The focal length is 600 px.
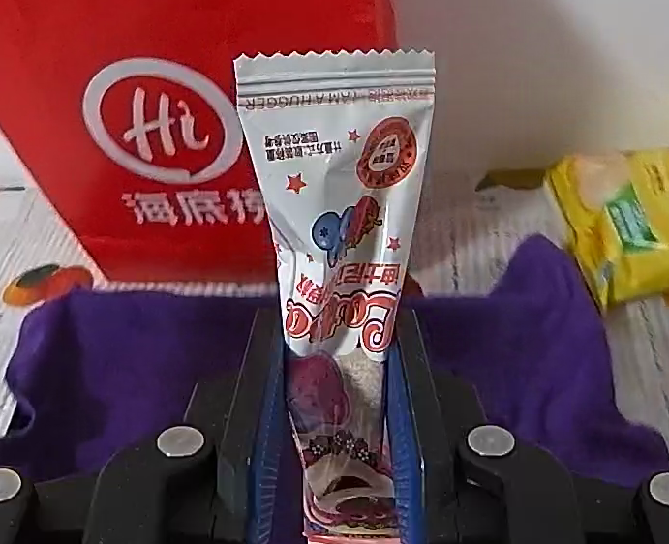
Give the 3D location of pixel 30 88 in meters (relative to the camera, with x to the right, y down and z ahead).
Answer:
(-0.160, -0.090, 0.271)

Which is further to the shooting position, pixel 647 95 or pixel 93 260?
pixel 93 260

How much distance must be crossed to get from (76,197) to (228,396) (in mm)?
299

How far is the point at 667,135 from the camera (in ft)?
1.341

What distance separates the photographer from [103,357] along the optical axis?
36.6 centimetres

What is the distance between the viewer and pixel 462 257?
403mm

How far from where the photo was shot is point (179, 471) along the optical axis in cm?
7.4

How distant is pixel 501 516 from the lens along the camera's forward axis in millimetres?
70

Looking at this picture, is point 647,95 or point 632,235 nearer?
point 632,235

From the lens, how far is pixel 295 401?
11.0 centimetres

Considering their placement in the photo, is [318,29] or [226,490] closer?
[226,490]

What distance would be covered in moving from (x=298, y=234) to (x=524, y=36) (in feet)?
1.071

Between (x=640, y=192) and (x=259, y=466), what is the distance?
335 mm

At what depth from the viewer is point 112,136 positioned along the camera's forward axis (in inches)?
11.56

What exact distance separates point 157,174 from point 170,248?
72 millimetres

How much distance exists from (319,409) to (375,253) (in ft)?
0.104

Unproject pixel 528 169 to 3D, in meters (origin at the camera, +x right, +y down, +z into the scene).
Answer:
(0.151, -0.077, 0.444)

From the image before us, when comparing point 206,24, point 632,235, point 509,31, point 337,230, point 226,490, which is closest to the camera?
point 226,490

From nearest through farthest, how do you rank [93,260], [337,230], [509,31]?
[337,230] → [509,31] → [93,260]

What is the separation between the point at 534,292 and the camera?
0.329 meters

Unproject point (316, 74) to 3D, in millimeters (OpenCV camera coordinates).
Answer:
(-3, -31, 91)

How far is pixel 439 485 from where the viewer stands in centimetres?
7.4

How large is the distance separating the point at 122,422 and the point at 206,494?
0.978 feet
